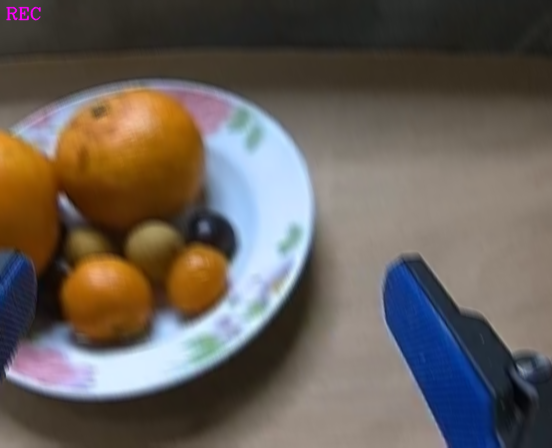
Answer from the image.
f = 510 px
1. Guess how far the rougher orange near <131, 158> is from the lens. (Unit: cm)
20.8 cm.
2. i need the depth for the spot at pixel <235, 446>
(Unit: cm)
18.6 cm.
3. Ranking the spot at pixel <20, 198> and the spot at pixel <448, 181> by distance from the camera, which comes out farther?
The spot at pixel <448, 181>.
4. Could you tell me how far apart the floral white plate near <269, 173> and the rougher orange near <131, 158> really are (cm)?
6.8 cm.
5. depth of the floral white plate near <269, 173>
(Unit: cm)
24.3 cm.
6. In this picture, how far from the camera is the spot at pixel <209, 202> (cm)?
25.3 cm.
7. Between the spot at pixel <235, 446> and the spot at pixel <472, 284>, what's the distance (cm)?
12.7 cm.
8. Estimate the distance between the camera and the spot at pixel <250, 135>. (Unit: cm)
25.5 cm.
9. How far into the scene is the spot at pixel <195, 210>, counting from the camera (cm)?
25.3 cm.
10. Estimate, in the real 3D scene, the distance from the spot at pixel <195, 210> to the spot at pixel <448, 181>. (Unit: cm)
13.3 cm.
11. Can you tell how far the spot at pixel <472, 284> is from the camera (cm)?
22.6 cm.
